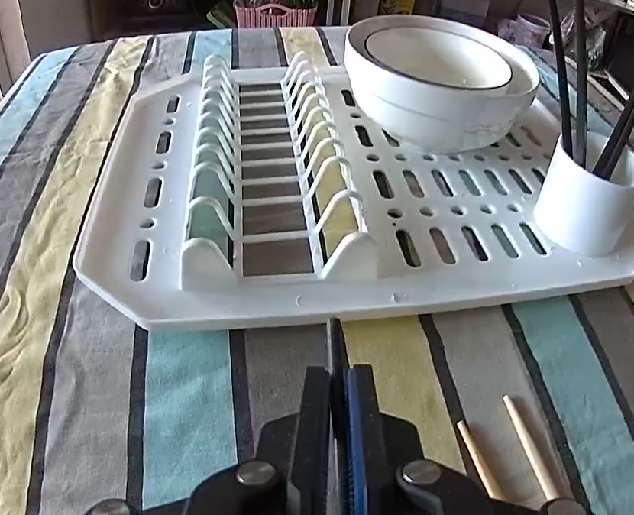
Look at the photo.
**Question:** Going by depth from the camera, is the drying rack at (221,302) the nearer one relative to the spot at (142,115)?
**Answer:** Yep

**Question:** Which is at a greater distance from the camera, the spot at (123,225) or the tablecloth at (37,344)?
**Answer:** The spot at (123,225)

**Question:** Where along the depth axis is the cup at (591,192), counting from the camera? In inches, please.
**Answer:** Around 9.9 in

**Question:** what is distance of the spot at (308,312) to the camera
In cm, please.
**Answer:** Around 23.8 cm

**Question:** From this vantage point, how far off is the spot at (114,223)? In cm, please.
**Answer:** Around 27.7 cm

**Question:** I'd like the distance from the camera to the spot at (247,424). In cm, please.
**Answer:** Around 20.8 cm

